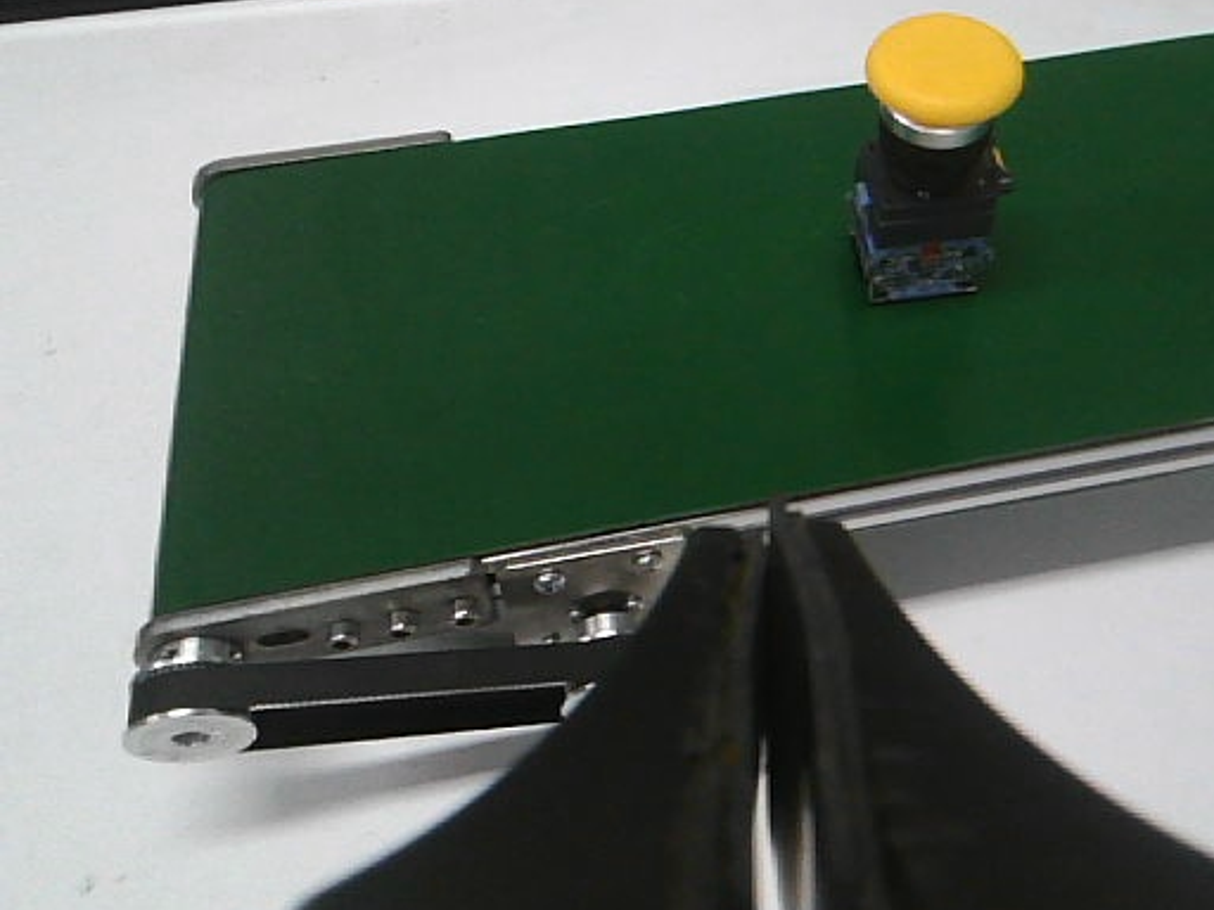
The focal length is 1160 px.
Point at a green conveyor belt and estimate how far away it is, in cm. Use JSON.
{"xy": [518, 340], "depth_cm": 32.3}
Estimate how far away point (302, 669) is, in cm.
26.9
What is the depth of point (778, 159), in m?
0.366
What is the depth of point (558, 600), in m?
0.296
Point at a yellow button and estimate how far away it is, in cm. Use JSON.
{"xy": [940, 67], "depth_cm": 27.3}
